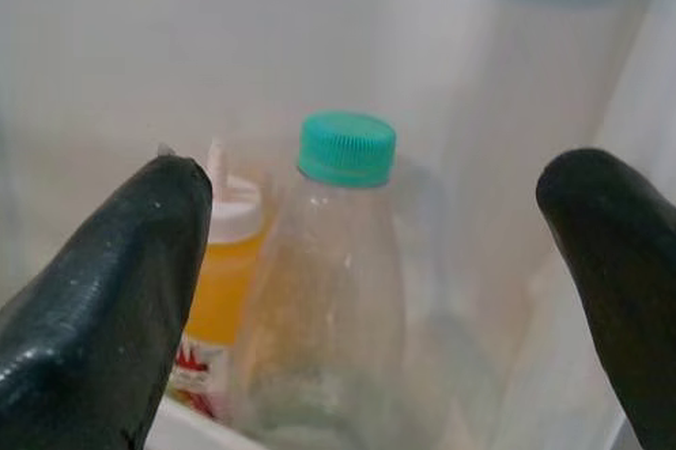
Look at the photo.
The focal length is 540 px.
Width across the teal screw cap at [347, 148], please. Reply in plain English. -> My estimate is 28 mm.
